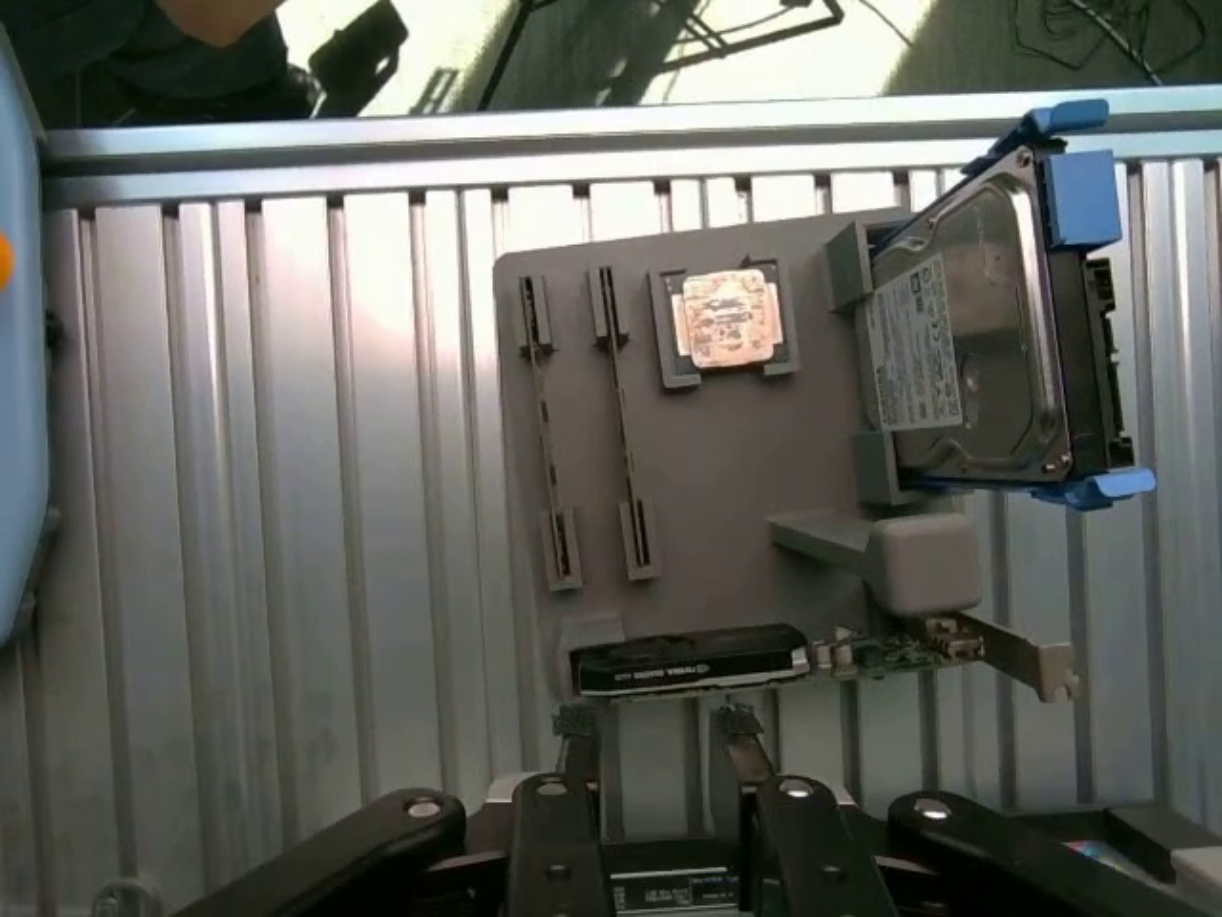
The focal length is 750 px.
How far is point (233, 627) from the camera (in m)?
0.362
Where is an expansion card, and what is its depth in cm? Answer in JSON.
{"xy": [688, 663], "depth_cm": 28.8}
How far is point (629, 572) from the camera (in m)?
0.341
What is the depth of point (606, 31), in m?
1.206
